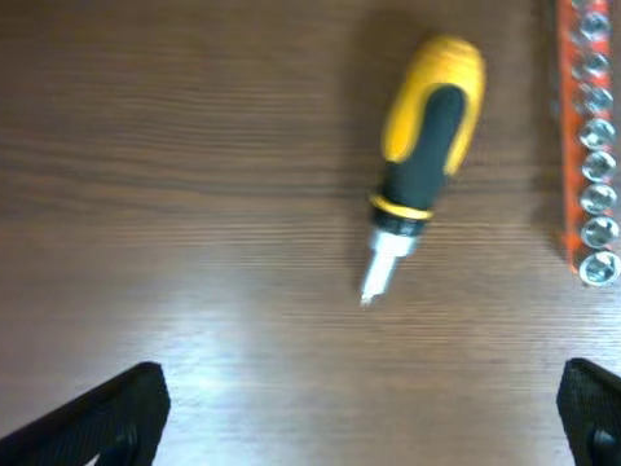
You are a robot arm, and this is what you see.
To grab the orange socket rail @ 586,131 from the side while staying clear of the yellow-and-black screwdriver @ 424,136, approach from its left or right side, camera's view?
[a] right
[b] left

[a]

To set a cup down as far from the orange socket rail @ 586,131 as possible, which side of the image should it go on, right or left?
[a] right
[b] left

[b]

In a left-to-right mirrored copy of this picture, which half holds the yellow-and-black screwdriver @ 424,136: right or left?
[a] left
[b] right

[a]

